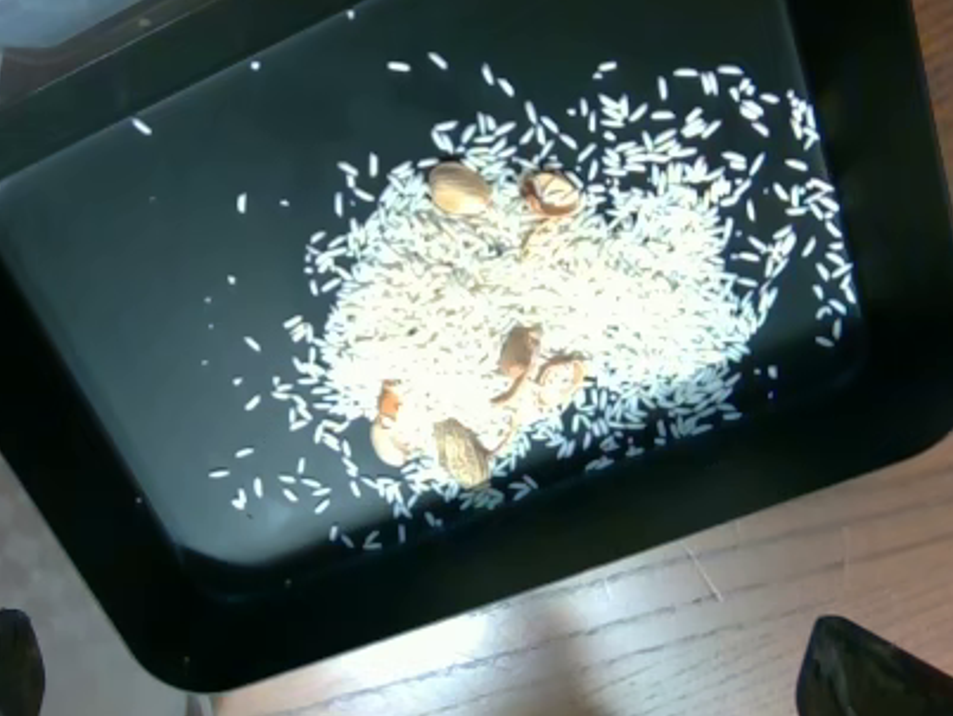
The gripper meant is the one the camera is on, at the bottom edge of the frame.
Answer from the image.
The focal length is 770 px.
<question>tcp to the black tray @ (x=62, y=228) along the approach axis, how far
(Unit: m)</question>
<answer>About 0.171 m.</answer>
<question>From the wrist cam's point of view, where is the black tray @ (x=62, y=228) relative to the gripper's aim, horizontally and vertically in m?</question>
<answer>Left 0.111 m; up 0.019 m.</answer>
